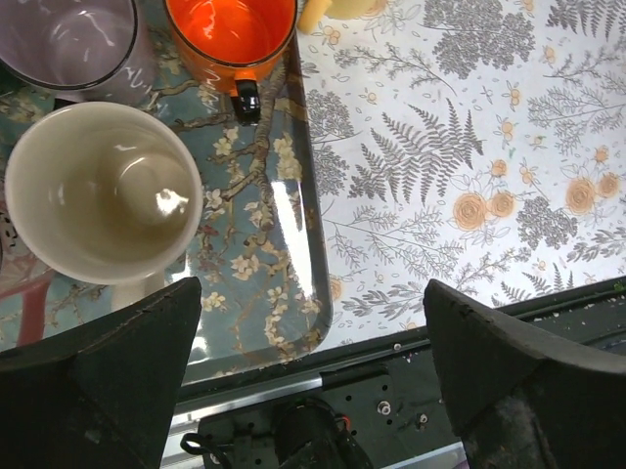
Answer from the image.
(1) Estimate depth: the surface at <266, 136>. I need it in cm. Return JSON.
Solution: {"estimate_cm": 34.4}
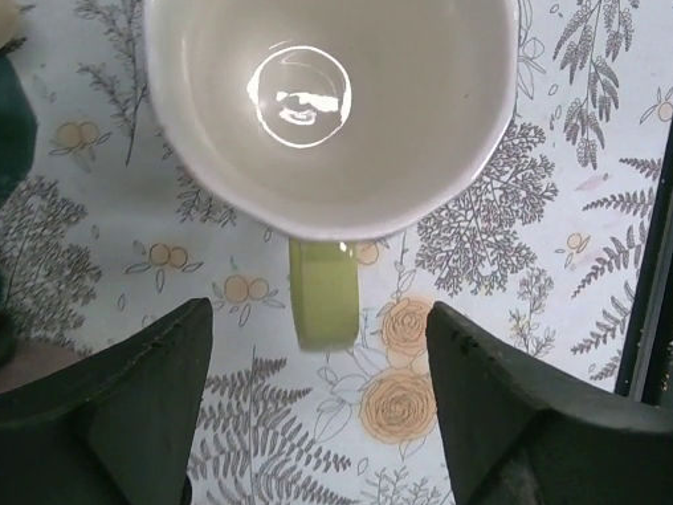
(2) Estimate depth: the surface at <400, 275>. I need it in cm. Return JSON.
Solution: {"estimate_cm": 24.1}
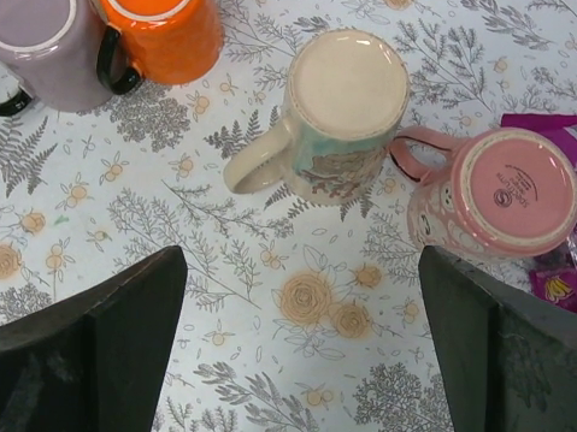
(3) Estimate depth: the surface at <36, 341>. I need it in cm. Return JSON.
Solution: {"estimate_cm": 7.7}
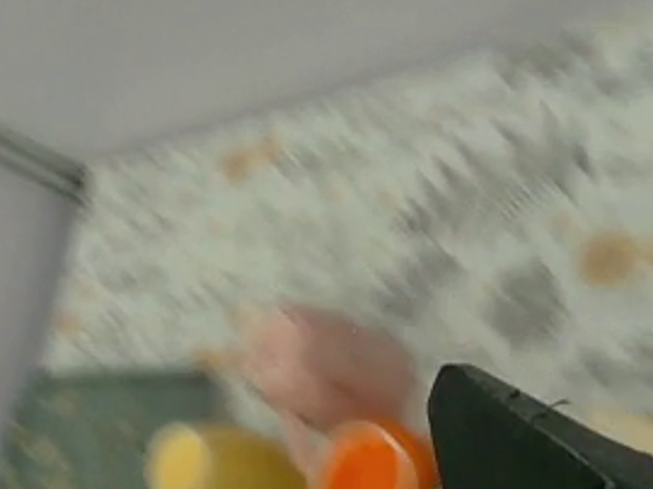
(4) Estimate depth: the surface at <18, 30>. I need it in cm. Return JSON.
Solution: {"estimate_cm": 82.0}
